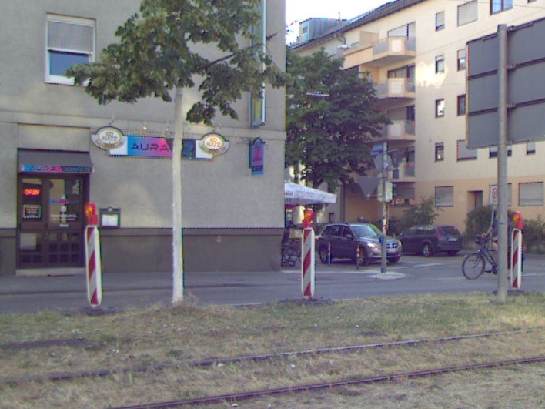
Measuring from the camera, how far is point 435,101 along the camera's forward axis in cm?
4945

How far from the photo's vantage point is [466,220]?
1624 inches

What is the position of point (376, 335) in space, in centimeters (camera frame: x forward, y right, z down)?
(856, 120, 143)

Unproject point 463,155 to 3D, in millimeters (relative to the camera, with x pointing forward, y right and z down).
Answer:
(46529, 11963, -2961)

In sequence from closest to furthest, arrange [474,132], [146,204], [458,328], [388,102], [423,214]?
[458,328]
[474,132]
[146,204]
[423,214]
[388,102]

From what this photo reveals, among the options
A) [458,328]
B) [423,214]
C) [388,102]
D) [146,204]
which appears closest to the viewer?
[458,328]

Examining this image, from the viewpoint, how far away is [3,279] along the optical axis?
17.0 meters

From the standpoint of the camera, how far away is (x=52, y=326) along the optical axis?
8873mm

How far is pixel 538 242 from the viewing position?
118ft

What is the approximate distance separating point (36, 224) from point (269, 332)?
41.7 feet

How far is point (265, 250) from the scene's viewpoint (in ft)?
73.3

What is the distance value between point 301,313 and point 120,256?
1111 centimetres

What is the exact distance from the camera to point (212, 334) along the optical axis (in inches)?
339

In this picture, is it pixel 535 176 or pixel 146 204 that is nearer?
pixel 146 204

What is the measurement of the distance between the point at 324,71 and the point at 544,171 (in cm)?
1546

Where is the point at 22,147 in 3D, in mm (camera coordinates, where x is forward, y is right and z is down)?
(19439, -6103, -1349)

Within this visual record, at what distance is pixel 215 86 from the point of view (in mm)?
9488

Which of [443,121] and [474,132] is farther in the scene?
[443,121]

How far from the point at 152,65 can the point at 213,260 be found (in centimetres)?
1234

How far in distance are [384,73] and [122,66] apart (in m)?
43.8

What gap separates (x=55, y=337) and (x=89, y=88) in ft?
9.78

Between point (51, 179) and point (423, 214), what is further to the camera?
point (423, 214)

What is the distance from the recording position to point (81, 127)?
790 inches
